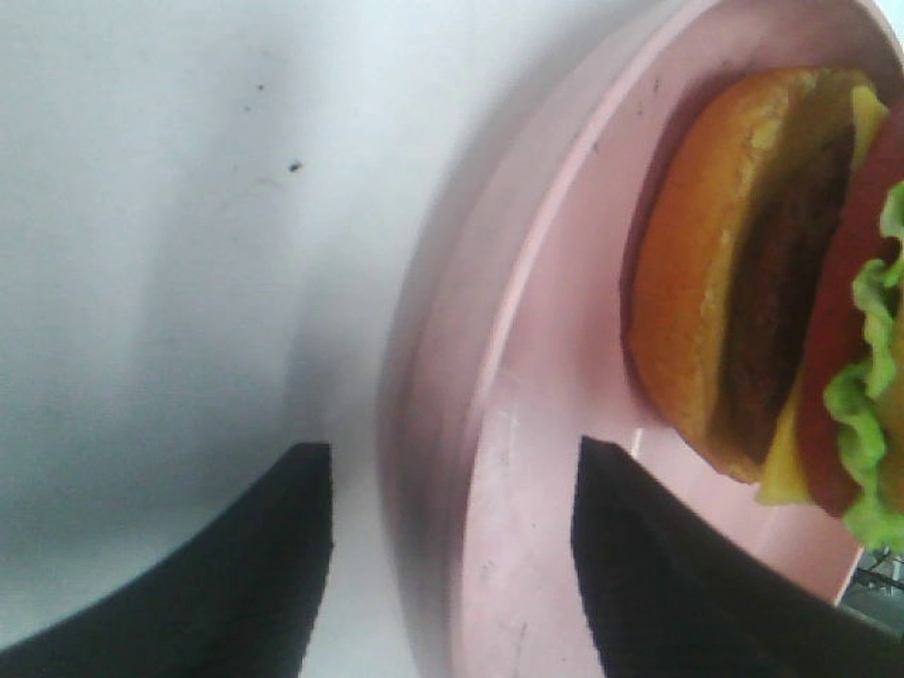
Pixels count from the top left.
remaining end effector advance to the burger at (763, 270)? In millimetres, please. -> 35 mm
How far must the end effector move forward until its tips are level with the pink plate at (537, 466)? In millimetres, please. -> 40 mm
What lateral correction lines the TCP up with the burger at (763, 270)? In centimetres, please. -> 6.4 cm to the right
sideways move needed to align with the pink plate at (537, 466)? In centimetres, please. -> 2.1 cm to the right
